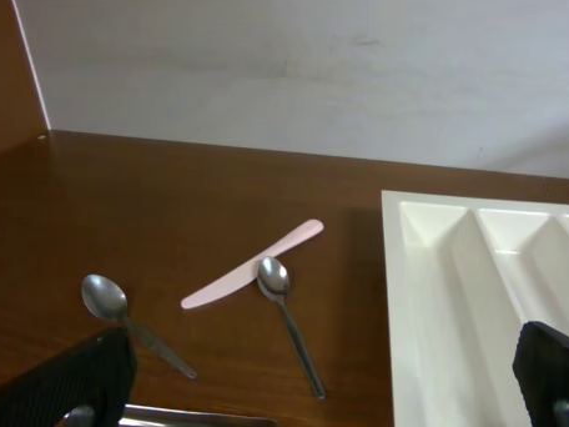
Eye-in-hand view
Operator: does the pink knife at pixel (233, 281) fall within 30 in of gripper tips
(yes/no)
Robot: yes
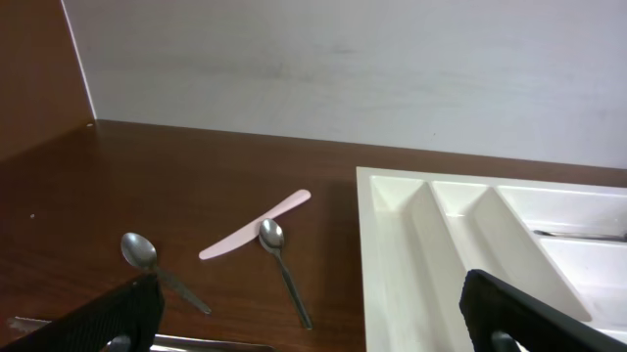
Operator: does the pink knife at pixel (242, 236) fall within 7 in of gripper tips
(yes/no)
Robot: no
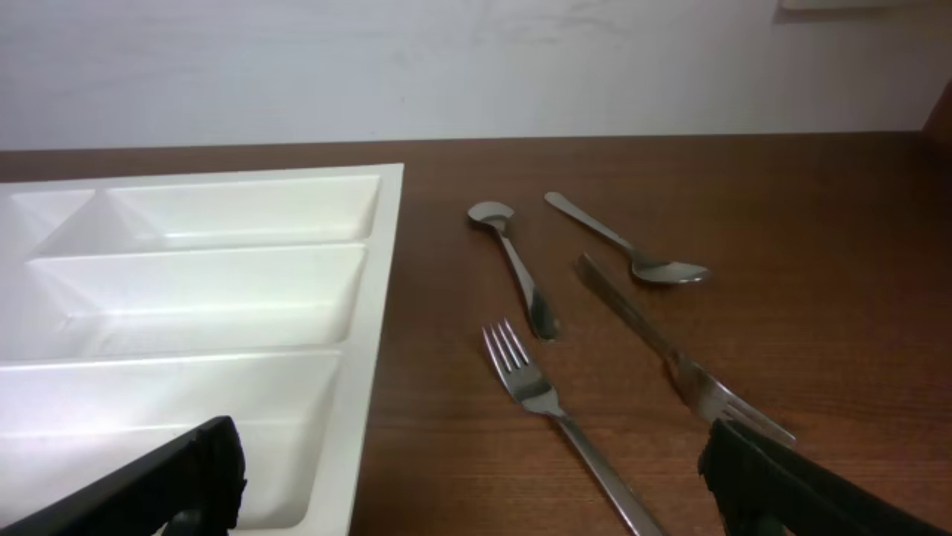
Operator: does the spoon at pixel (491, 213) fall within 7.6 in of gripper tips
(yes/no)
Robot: no
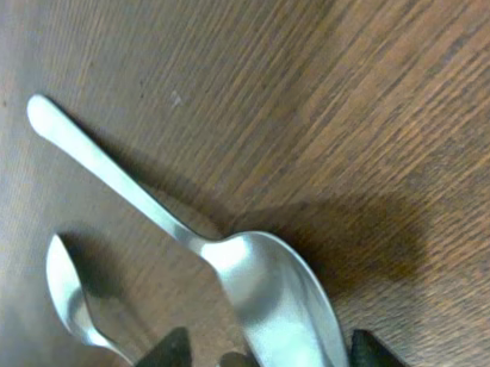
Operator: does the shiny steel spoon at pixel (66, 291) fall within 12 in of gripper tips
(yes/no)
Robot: yes
